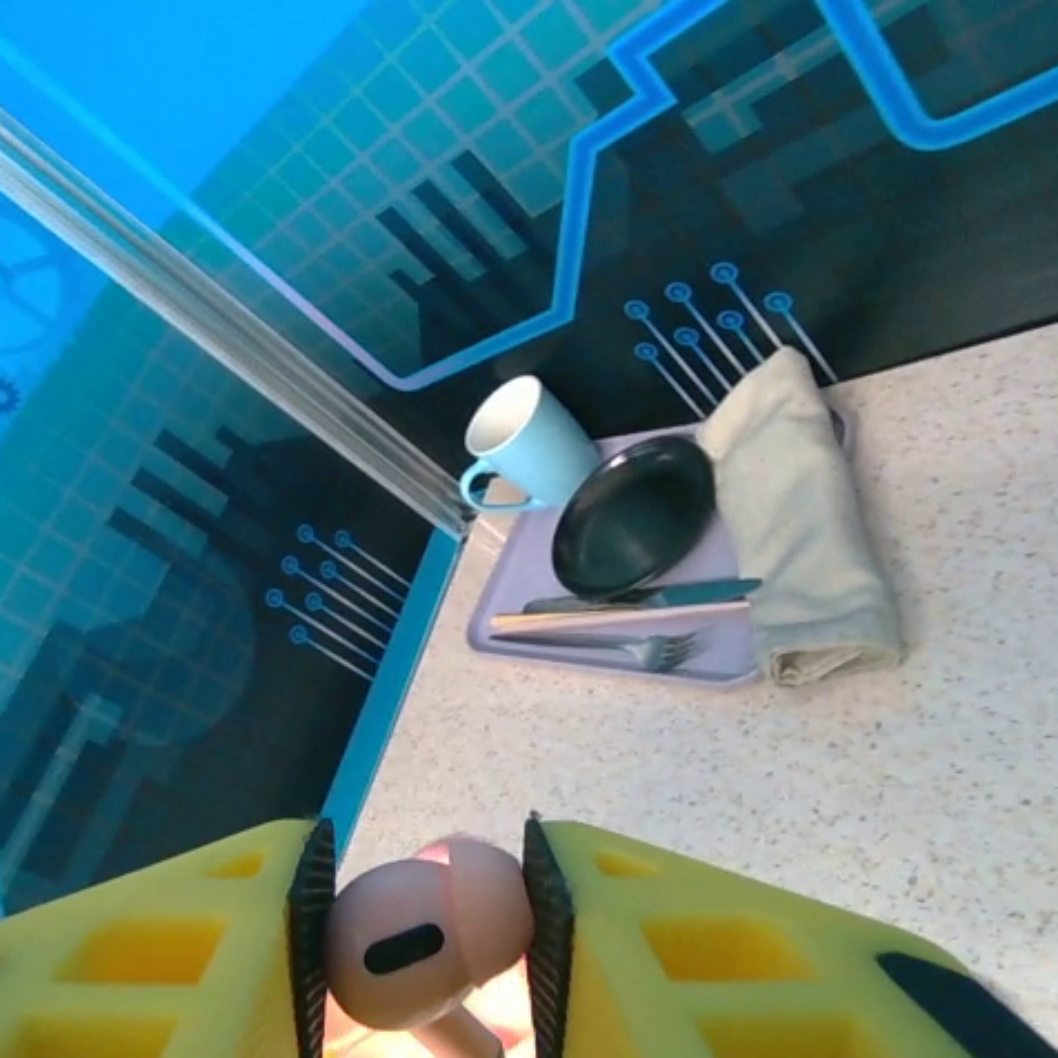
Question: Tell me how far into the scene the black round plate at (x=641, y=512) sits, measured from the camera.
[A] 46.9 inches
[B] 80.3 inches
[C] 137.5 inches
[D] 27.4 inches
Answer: D

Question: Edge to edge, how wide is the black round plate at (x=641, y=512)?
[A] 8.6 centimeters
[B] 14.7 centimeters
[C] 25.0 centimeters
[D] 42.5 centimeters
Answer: B

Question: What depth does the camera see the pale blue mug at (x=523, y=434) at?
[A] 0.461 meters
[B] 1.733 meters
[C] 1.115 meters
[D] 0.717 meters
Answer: D

